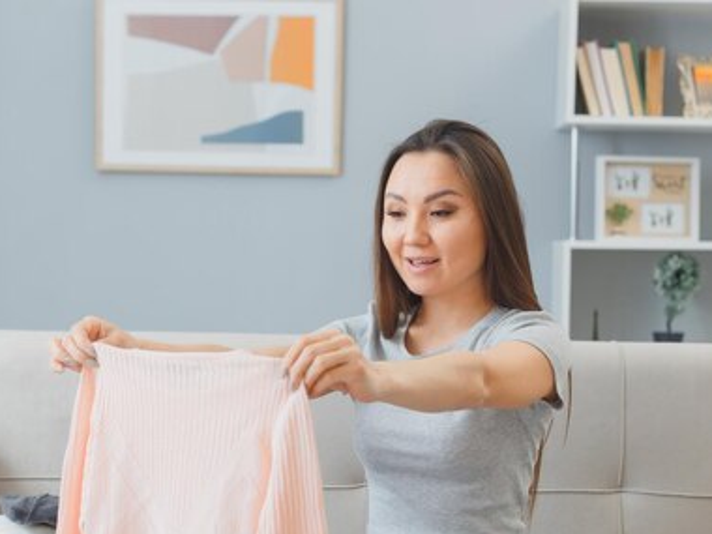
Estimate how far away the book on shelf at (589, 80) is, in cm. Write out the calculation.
Edge pixels: (578, 47), (595, 116)
Actual size ~ 18.6 cm
Size in the image = sqrt((595 - 578)**2 + (116 - 47)**2) = 71 px
Focal length ~ 1570 px
Distance = focal length * actual size / size in the image = 1570 * 18.6 / 71 = 411.3 cm
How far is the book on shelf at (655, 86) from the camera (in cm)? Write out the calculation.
Edge pixels: (654, 46), (654, 116)
Actual size ~ 18.2 cm
Size in the image = 116 - 46 = 70 px
Distance = focal length * actual size / size in the image = 1570 * 18.2 / 70 = 408.2 cm
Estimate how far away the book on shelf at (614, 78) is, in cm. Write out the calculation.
Edge pixels: (608, 47), (622, 117)
Actual size ~ 18.6 cm
Size in the image = sqrt((622 - 608)**2 + (117 - 47)**2) = 71 px
Distance = focal length * actual size / size in the image = 1570 * 18.6 / 71 = 411.3 cm
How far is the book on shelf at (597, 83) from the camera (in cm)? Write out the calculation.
Edge pixels: (589, 42), (609, 115)
Actual size ~ 19.7 cm
Size in the image = sqrt((609 - 589)**2 + (115 - 42)**2) = 76 px
Distance = focal length * actual size / size in the image = 1570 * 19.7 / 76 = 407.0 cm
